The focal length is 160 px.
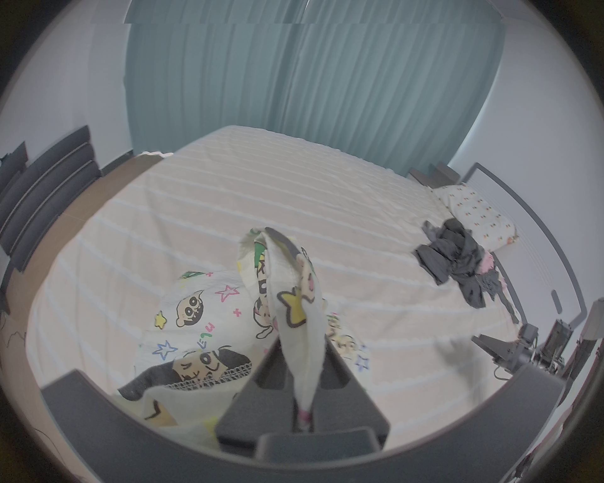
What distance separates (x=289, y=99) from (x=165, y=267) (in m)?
1.345

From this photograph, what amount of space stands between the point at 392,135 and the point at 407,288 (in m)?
1.380

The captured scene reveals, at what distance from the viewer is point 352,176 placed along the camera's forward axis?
0.725 metres

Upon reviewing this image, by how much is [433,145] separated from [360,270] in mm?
1736

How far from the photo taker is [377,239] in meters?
0.446

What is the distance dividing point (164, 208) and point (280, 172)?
1.290 feet

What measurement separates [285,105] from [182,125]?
0.972 metres

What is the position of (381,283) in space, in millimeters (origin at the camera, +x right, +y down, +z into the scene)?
(183, 96, 341)

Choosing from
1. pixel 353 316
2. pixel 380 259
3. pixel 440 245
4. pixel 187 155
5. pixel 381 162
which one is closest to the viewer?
pixel 353 316

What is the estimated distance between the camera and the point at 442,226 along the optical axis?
56.8 cm

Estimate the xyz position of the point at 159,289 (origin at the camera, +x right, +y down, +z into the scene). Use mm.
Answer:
(-235, 79, 212)

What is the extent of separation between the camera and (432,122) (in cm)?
99.6

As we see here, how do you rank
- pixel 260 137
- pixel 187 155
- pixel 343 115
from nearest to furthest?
pixel 187 155
pixel 260 137
pixel 343 115

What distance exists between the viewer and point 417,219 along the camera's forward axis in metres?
0.616

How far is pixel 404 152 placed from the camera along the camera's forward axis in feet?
4.010

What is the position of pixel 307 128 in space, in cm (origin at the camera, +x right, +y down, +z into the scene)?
(5.4, -90.9, 114.3)

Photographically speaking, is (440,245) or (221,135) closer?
(440,245)

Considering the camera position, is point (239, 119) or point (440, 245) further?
point (239, 119)

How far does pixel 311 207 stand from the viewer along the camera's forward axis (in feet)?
1.529

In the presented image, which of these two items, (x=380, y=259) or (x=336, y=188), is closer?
(x=380, y=259)

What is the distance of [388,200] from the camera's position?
0.659m

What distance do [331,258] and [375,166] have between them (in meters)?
0.965

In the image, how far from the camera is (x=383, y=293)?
324 mm
